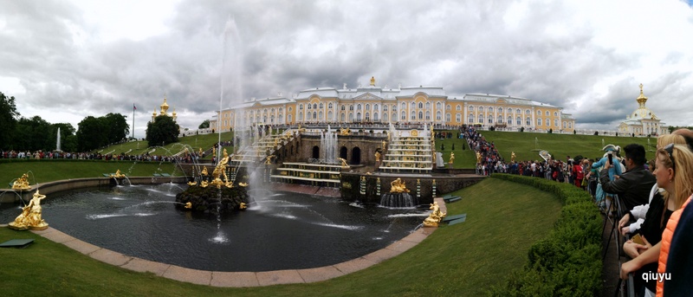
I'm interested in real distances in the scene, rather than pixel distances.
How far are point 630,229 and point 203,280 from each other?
896 cm

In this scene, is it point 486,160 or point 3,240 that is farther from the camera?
point 486,160

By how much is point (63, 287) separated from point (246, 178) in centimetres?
2665

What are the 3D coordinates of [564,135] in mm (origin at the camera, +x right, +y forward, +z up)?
(36100, 56531, 2153)

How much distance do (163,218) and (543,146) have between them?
43.7m

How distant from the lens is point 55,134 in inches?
2820

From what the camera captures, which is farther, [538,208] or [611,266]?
[538,208]

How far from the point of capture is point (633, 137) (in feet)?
181

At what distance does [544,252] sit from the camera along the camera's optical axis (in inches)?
185

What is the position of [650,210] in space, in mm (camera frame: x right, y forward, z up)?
(2755, 3096, -566)

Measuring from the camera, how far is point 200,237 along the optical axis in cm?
1405

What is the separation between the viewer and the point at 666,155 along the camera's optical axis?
2797mm

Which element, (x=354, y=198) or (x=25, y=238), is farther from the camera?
(x=354, y=198)

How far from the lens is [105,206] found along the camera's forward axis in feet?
65.5

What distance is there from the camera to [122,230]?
47.6 ft

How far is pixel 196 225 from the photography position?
16094mm

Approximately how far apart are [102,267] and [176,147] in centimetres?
5604

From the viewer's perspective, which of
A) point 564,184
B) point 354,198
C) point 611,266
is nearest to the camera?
point 611,266

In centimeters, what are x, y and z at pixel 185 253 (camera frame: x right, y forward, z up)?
(-567, 1203, -370)

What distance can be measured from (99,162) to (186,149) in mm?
15845

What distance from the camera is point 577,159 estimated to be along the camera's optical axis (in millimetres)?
13109

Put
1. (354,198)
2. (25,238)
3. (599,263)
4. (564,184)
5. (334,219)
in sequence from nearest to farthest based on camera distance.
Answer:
(599,263) → (25,238) → (564,184) → (334,219) → (354,198)

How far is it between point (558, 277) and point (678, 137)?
194cm
